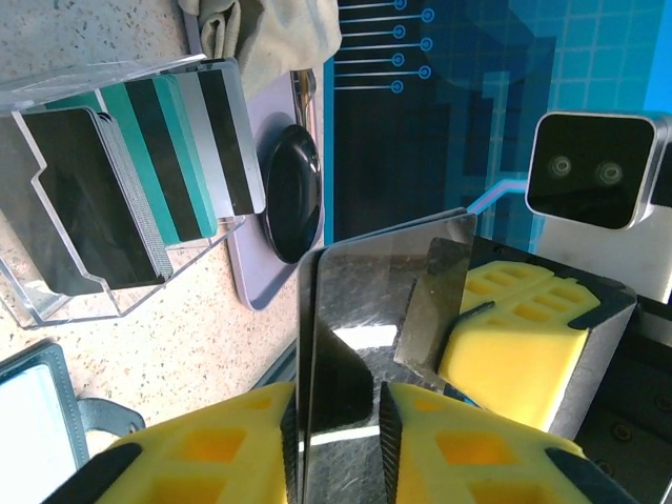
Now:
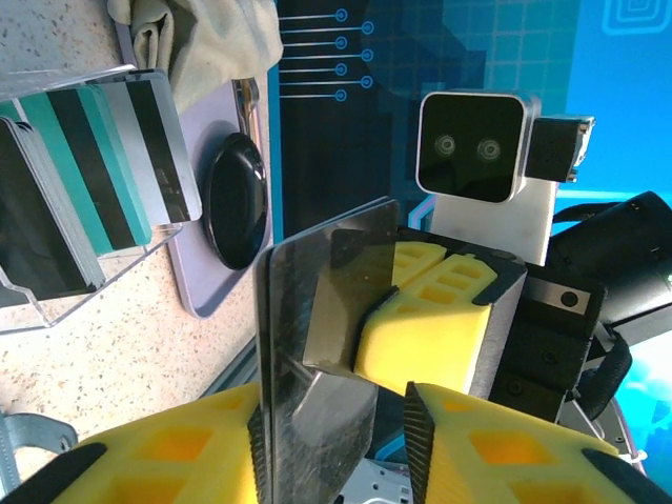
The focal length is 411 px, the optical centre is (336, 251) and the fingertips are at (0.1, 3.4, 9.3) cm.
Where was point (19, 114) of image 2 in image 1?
[100, 104]
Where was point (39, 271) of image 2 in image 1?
[110, 261]
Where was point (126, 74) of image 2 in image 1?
[198, 63]
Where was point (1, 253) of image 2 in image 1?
[76, 242]
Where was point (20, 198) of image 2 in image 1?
[91, 188]
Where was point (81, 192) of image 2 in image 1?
[153, 183]
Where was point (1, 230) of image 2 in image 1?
[75, 219]
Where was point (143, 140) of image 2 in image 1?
[212, 131]
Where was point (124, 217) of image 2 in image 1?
[192, 209]
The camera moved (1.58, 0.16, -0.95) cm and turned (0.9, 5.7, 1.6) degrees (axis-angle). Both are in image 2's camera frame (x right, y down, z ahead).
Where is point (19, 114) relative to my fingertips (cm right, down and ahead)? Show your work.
Same point in image 1: (100, 104)
Lens distortion: small, but there's too little parallax to triangulate reliably
Depth ~ 16.9 cm
Right of the camera ~ -13.2 cm
Down from the camera ~ -5.7 cm
Offset = (right, down, depth) - fingertips = (-13.2, -5.7, 16.9) - (0.1, 3.4, 9.3) = (-13.3, -9.1, 7.6) cm
Would closing now pinch that exact spot? no
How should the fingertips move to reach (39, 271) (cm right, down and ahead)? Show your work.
Same point in image 1: (110, 261)
Lens distortion: small, but there's too little parallax to triangulate reliably
Depth ~ 19.1 cm
Right of the camera ~ -14.0 cm
Down from the camera ~ 0.9 cm
Offset = (right, down, depth) - fingertips = (-14.0, 0.9, 19.1) - (0.1, 3.4, 9.3) = (-14.1, -2.5, 9.8) cm
Would closing now pinch that exact spot? no
